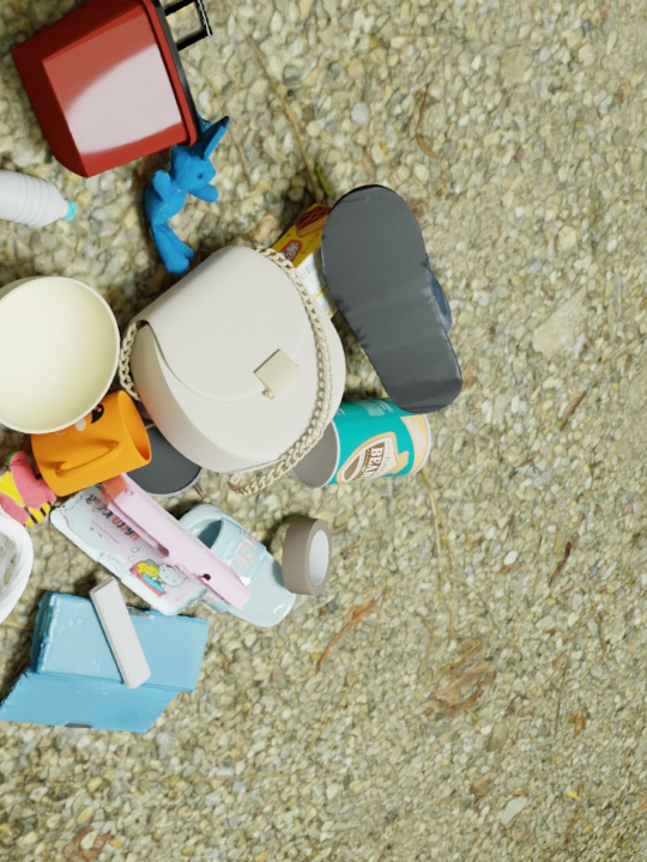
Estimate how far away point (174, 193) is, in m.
1.038
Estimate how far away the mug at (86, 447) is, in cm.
107.4
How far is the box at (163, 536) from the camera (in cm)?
116.1
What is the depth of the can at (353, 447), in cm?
129.7
